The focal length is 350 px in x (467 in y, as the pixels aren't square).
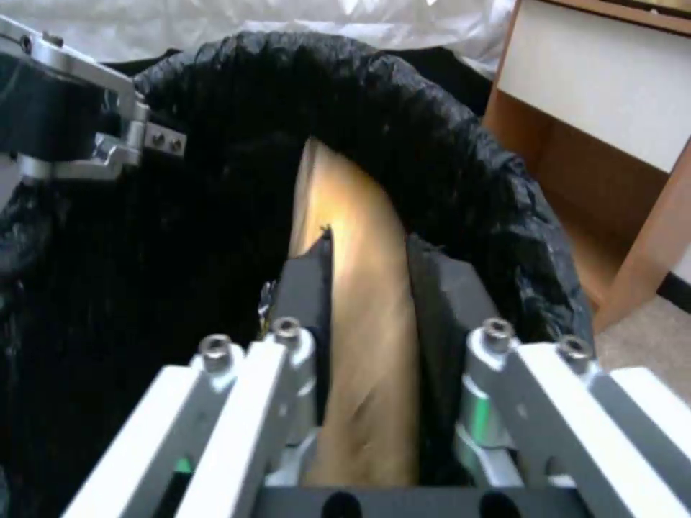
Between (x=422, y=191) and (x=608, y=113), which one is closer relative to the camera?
(x=422, y=191)

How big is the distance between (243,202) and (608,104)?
70.5 cm

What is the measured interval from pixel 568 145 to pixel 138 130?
3.645 feet

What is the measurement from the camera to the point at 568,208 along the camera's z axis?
961mm

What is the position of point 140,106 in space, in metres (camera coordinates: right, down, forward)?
(-0.101, -0.057, 0.171)

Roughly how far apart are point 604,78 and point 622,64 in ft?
0.09

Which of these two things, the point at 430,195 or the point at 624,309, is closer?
the point at 430,195

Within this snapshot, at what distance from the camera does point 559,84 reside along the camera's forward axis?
2.297 feet

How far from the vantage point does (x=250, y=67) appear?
0.667 feet

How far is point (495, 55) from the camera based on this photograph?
84.9 cm

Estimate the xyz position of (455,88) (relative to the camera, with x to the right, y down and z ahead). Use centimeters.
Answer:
(26.2, -31.0, 83.6)

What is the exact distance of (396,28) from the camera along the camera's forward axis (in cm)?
66.1

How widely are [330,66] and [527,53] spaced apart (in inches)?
27.98

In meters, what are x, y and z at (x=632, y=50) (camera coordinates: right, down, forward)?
(0.491, -0.269, 0.595)

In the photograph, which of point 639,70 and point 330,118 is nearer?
point 330,118

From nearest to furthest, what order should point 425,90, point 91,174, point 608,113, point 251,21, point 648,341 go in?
point 91,174 < point 425,90 < point 251,21 < point 608,113 < point 648,341

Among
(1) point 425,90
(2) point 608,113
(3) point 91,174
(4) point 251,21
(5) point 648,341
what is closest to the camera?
(3) point 91,174

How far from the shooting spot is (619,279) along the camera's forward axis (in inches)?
26.60

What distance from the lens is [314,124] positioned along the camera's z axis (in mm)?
228

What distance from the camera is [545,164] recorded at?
41.14 inches

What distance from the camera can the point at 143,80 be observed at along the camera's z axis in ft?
0.62

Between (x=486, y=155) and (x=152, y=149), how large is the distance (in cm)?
18.1

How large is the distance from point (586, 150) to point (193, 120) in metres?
1.06
